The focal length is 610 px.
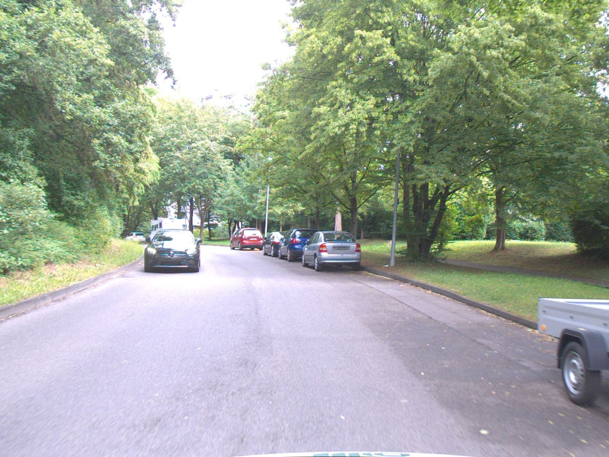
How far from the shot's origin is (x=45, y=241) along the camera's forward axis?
1771 cm

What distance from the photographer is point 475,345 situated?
8.14 meters

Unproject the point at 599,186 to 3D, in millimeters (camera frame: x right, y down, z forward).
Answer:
(10359, -1408, 21168)

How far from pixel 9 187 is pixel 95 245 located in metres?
8.76

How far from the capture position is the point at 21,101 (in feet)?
63.3

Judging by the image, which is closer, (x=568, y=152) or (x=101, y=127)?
(x=568, y=152)

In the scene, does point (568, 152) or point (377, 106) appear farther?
point (377, 106)

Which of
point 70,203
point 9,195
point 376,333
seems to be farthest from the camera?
point 70,203

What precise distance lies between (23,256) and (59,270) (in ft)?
6.04

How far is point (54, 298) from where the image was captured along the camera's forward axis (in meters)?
12.6

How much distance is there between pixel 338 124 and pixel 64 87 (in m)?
7.85

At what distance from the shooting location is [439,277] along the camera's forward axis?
16429mm

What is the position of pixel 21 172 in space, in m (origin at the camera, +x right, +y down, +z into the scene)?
(-7.67, -1.45, 16.98)

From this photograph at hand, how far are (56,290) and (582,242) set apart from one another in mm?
23416

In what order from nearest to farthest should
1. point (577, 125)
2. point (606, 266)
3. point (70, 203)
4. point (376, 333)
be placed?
1. point (376, 333)
2. point (577, 125)
3. point (606, 266)
4. point (70, 203)

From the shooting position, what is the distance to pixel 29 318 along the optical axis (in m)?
10.2

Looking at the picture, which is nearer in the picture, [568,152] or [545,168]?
[568,152]

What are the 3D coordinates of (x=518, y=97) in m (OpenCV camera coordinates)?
(6.00, -3.51, 17.01)

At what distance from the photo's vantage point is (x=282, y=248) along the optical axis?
3109cm

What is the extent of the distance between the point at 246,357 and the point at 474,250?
1220 inches

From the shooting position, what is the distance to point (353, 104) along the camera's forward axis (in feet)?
64.4

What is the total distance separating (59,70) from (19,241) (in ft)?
12.7

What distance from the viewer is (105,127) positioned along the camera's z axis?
1851 cm
